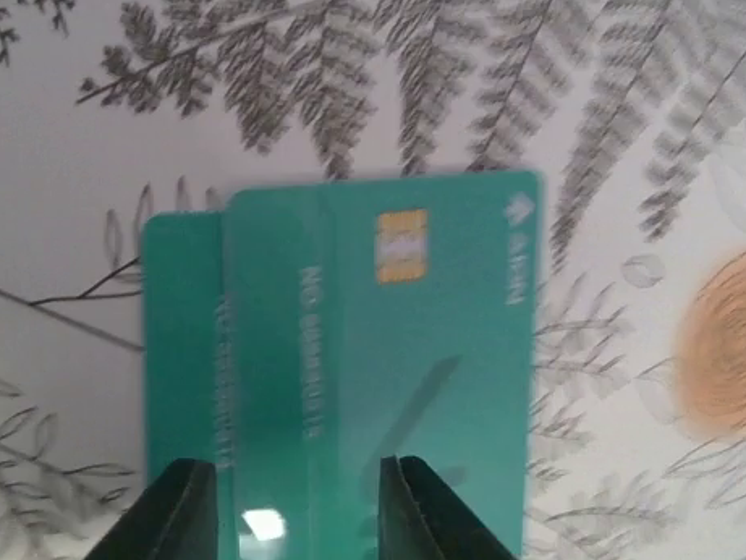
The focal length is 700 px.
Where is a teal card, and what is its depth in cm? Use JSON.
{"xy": [182, 235], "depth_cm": 9.5}
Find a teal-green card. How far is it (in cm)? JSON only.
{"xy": [377, 267], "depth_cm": 10.7}
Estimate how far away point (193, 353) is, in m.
0.099
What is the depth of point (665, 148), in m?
0.124
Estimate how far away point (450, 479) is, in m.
0.121
